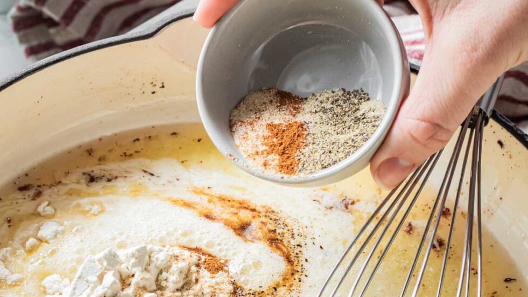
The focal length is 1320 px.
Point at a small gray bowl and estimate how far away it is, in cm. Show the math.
Location: (301, 59)
Edges: (198, 75), (402, 45)
Size in pixels = √((402 − 198)² + (75 − 45)²) = 206 px
Physical size ≈ 7.5 cm
Distance from the camera = focal length × physical size ÷ size in pixels = 1320 × 7.5 ÷ 206 = 48.1 cm
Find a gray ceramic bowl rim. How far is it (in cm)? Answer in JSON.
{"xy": [385, 120], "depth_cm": 44.3}
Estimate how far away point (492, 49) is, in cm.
41.7
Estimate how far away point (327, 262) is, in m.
0.510
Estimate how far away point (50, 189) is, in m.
0.532
